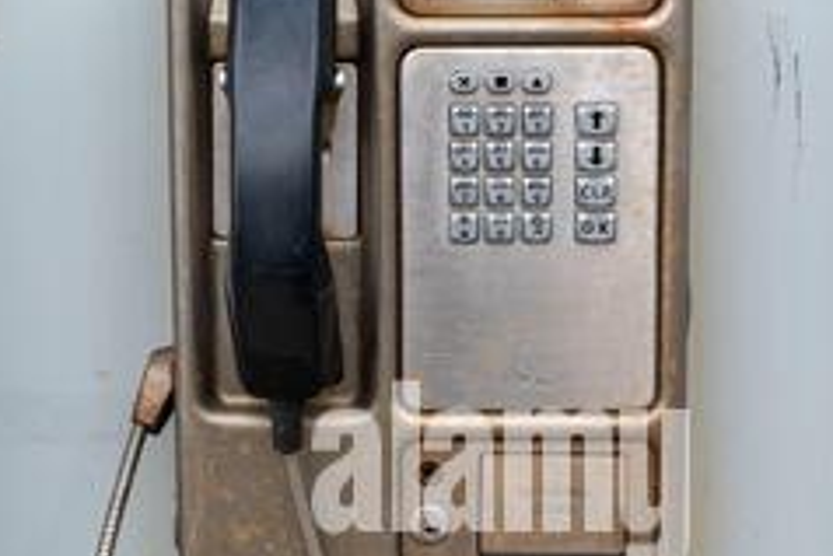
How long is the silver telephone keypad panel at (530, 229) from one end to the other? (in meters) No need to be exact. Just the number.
0.2

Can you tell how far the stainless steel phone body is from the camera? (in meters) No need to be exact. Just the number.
1.6

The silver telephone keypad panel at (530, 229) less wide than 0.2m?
yes

